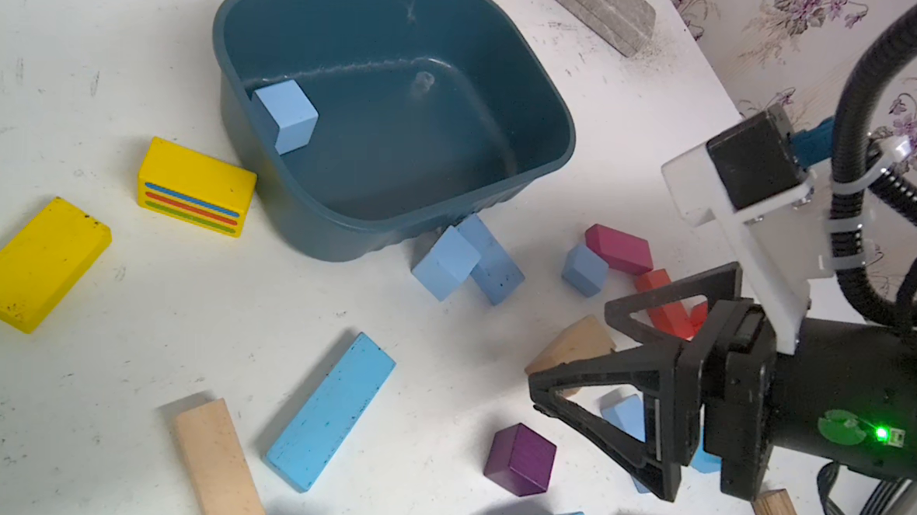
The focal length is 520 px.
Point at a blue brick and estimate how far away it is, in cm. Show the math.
Location: (312, 436)
Opposite edges: (283, 477), (380, 349)
Apparent size = √((380 − 283)² + (477 − 349)²) = 161 px
True size ≈ 8.5 cm
Depth = focal length × true size ÷ apparent size = 520 × 8.5 ÷ 161 = 27.5 cm
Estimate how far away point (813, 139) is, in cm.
20.1
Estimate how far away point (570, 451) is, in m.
0.364
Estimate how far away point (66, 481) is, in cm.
23.7
